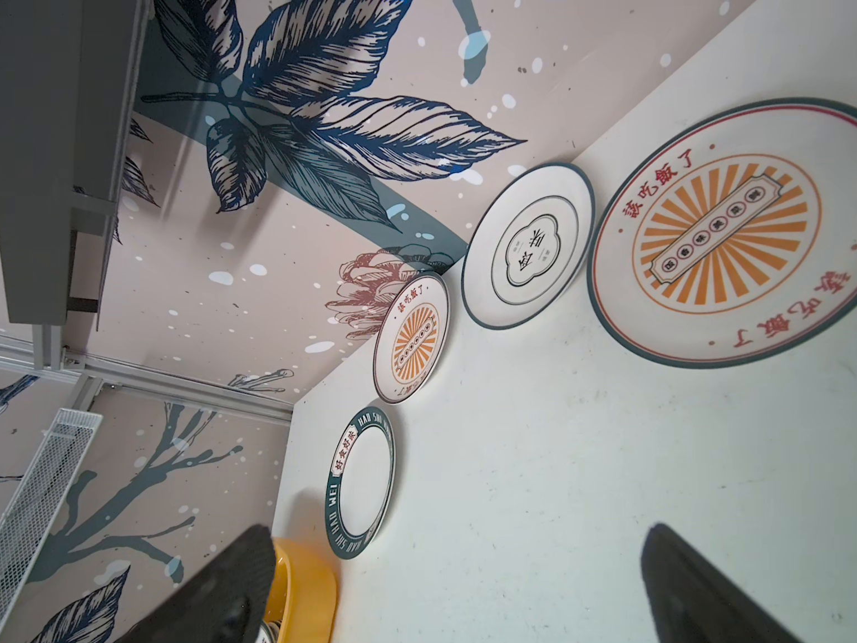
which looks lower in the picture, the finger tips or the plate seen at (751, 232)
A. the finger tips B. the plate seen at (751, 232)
A
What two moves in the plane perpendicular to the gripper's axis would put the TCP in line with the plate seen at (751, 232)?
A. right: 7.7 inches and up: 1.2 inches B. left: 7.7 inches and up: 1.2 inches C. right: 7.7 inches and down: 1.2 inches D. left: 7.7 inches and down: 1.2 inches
A
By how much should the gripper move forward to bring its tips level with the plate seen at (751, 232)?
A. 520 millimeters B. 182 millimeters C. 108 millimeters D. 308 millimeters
B
